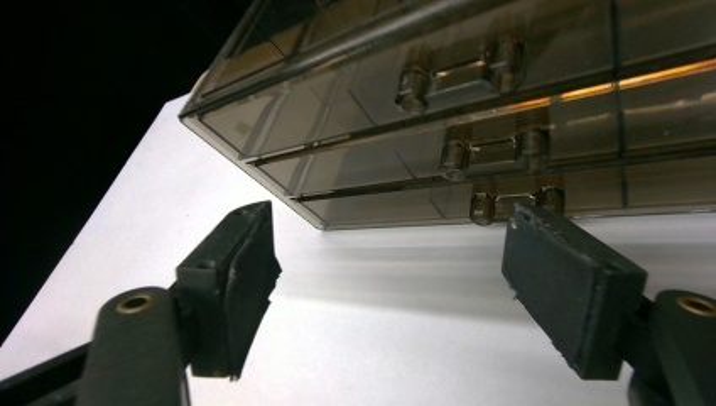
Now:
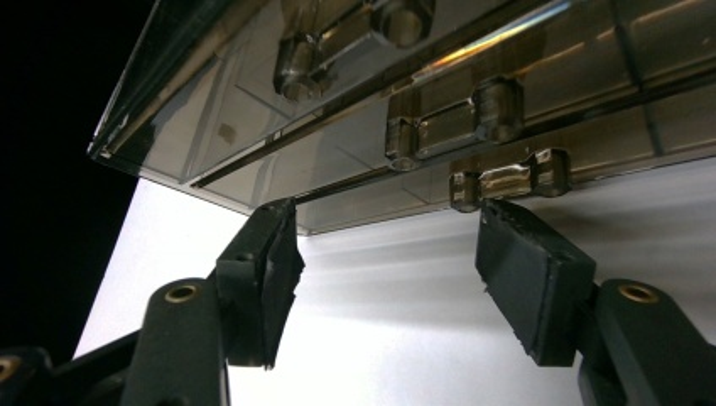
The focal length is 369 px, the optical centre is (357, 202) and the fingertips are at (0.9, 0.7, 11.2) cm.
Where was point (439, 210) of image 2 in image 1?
[452, 224]
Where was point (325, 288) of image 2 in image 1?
[335, 276]
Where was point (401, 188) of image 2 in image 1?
[427, 200]
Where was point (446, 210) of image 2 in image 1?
[460, 225]
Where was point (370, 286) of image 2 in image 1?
[382, 279]
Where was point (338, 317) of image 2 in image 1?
[346, 302]
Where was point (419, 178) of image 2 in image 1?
[442, 194]
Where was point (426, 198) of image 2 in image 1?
[443, 213]
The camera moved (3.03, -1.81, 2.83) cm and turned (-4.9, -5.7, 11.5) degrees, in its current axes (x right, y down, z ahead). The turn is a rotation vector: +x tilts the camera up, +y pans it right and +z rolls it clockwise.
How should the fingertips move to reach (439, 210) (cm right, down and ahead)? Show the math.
Same point in image 1: (452, 224)
Lens distortion: small
Corrected for the turn = (452, 224) rotated by (4.9, 5.7, -11.5) degrees = (492, 169)
Disparity in x = 492 - 439 = 53 px
Pixels from centre = 492 - 357 = 135 px
Depth = (focal length × move right - pixels from centre × move ahead) / disparity = (369 × 3.03 - 135 × 2.83) / 53 = (1118.07 - 382.05) / 53 = 736.02 / 53 = 13.9 cm
Right of the camera = (x - centre x) × depth / focal length = (439 - 357) × 13.9 / 369 = 3.1 cm
Down from the camera = (y - centre y) × depth / focal length = (210 - 202) × 13.9 / 369 = 0.3 cm
Offset = (right, down, depth) - fingertips = (3.1, 0.3, 13.9) - (0.9, 0.7, 11.2) = (2.2, -0.4, 2.7) cm
Between the fingers? no
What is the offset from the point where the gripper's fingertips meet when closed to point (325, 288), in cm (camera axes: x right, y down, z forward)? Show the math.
Same point in image 1: (335, 276)
Lens distortion: small
Corrected for the turn = (335, 276) rotated by (4.9, 5.7, -11.5) degrees = (383, 243)
Disparity in x = 383 - 325 = 58 px
Pixels from centre = 383 - 357 = 26 px
Depth = (focal length × move right - pixels from centre × move ahead) / disparity = (369 × 3.03 - 26 × 2.83) / 58 = (1118.07 - 73.58) / 58 = 1044.49 / 58 = 18.0 cm
Right of the camera = (x - centre x) × depth / focal length = (325 - 357) × 18.0 / 369 = -1.6 cm
Down from the camera = (y - centre y) × depth / focal length = (288 - 202) × 18.0 / 369 = 4.2 cm
Offset = (right, down, depth) - fingertips = (-1.6, 4.2, 18.0) - (0.9, 0.7, 11.2) = (-2.5, 3.5, 6.8) cm
Between the fingers? no
